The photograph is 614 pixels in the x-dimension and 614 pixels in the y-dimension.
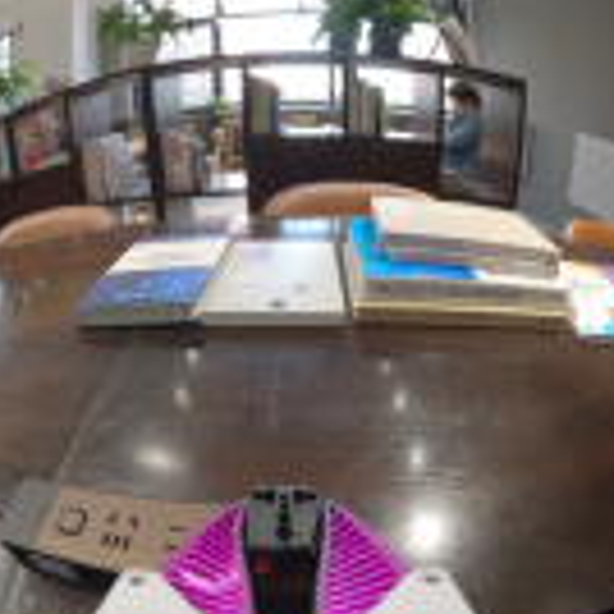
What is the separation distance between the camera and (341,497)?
0.245m

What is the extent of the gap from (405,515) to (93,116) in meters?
2.119

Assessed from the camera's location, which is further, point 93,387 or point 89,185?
point 89,185

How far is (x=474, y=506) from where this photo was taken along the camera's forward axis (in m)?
0.233

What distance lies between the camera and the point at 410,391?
1.112 ft

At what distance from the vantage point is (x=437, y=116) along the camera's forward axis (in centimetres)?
145.7

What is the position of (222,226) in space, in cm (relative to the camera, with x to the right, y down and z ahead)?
(-15.8, -15.4, 73.9)

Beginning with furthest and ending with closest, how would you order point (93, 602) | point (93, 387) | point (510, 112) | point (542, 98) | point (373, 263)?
1. point (542, 98)
2. point (510, 112)
3. point (373, 263)
4. point (93, 387)
5. point (93, 602)

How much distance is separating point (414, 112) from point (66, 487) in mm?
1984

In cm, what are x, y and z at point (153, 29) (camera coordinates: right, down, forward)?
(-68.1, -134.5, 144.1)

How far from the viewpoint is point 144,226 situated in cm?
78.1

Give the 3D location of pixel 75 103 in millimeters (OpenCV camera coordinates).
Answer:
(-1052, -1003, 1469)

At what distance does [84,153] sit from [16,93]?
73.0 centimetres

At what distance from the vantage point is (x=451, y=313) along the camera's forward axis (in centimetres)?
42.8

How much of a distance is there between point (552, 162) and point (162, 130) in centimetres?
395.5

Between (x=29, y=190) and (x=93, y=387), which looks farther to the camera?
(x=29, y=190)

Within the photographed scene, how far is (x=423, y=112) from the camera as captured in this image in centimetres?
159.6

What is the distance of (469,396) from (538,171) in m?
4.681

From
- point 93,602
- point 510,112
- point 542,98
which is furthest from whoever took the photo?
point 542,98

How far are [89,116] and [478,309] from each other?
77.47 inches

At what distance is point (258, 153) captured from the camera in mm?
1492

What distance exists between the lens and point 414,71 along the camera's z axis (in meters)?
1.473

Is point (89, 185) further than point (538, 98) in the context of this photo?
No
